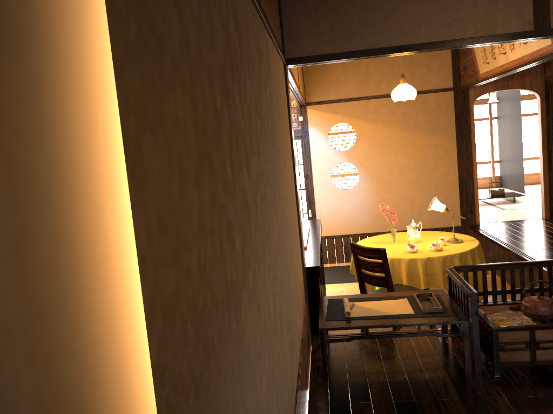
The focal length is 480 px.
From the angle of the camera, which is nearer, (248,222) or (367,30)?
(248,222)

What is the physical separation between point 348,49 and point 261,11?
4.78 ft

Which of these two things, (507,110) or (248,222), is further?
(507,110)

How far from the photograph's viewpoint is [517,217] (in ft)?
24.3

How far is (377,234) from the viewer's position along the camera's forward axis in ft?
23.9

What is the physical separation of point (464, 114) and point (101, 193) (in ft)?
23.3

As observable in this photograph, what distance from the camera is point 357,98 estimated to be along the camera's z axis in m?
7.09

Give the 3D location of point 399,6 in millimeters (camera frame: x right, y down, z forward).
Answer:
(828, -1259, 3227)

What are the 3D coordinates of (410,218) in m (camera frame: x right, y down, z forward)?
(2.02, 0.38, 7.22)

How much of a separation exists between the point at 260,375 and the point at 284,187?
1330 millimetres

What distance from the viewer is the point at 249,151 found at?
4.75 ft

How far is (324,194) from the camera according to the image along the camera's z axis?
7304 mm

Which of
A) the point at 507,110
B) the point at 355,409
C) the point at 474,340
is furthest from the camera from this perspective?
the point at 507,110

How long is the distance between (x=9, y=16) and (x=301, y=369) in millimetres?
2334

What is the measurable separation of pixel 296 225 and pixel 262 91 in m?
1.40

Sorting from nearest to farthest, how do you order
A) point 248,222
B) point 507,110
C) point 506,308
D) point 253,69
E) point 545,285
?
point 248,222 → point 253,69 → point 506,308 → point 545,285 → point 507,110

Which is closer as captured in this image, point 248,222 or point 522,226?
point 248,222

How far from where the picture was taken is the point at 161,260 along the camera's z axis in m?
0.63

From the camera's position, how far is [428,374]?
9.47 ft

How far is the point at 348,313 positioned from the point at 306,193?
4.34 m

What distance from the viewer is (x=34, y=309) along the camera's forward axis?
0.45m

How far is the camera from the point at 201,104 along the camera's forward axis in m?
0.91

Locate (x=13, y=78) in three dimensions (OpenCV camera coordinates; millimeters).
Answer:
(-247, -108, 448)
